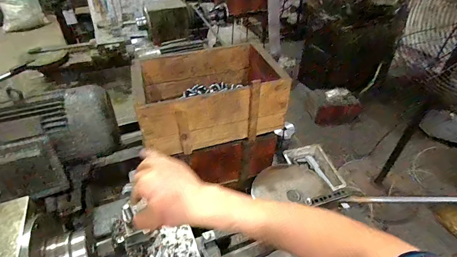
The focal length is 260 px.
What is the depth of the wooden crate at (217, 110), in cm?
69.9
